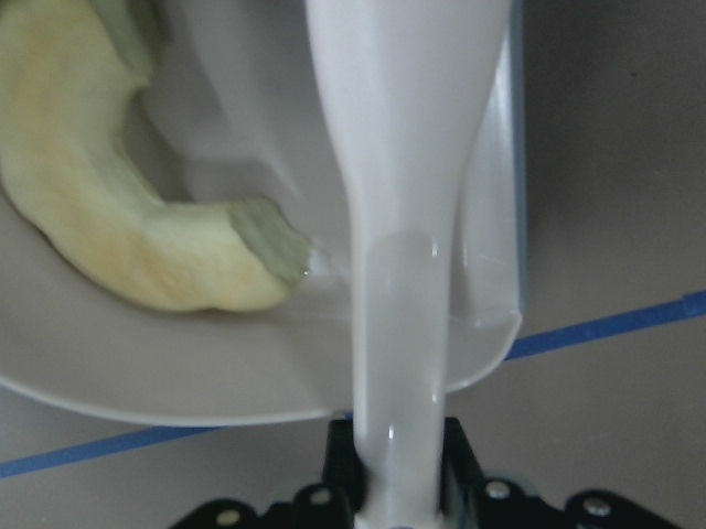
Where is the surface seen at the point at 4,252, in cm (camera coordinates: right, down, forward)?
(-10.6, -0.4, 15.4)

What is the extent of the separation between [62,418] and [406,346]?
20.4 centimetres

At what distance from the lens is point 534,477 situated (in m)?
0.248

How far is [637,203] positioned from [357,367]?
4.78 inches

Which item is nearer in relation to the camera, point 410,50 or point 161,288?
point 410,50

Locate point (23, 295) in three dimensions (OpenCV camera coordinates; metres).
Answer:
(-0.101, 0.009, 0.156)

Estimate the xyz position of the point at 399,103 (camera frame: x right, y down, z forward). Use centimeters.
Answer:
(0.8, -2.9, 9.2)

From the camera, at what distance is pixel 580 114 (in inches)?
6.43

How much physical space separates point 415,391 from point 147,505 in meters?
0.221

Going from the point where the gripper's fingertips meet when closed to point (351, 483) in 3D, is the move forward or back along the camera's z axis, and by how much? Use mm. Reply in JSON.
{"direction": "back", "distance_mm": 37}

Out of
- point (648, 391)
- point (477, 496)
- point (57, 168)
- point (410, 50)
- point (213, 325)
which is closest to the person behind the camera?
point (410, 50)

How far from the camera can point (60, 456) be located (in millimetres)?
256

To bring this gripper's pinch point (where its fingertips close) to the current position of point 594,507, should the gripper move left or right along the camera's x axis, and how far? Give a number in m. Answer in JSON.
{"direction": "right", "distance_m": 0.036}

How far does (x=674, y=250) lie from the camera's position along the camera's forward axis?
0.186m

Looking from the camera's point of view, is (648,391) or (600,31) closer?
(600,31)

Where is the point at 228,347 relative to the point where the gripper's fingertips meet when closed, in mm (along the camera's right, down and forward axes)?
(-53, -31, 8)

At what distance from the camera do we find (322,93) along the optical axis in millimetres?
96

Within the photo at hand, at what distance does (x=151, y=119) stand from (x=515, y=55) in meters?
0.115

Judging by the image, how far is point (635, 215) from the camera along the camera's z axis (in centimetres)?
18.0

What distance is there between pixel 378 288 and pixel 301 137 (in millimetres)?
68

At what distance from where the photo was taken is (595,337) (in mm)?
206

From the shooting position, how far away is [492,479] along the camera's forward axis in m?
0.117

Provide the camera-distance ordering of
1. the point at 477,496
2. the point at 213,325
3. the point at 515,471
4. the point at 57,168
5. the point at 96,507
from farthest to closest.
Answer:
the point at 96,507
the point at 515,471
the point at 213,325
the point at 57,168
the point at 477,496

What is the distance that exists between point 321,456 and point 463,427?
0.070 m

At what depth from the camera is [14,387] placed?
0.512ft

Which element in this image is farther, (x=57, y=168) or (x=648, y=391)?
(x=648, y=391)

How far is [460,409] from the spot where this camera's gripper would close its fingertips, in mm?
76
